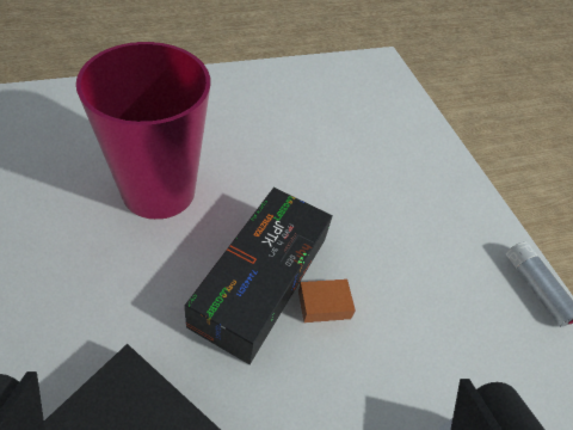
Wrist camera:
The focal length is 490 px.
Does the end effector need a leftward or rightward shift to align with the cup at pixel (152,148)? left
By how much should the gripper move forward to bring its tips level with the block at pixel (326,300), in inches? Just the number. 8.8
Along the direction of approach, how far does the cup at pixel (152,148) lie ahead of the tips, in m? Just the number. 0.230
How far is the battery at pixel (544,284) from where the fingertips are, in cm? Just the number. 33.7
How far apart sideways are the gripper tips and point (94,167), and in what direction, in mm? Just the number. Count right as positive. -135
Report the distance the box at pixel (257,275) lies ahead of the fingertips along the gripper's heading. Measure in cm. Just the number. 21.4
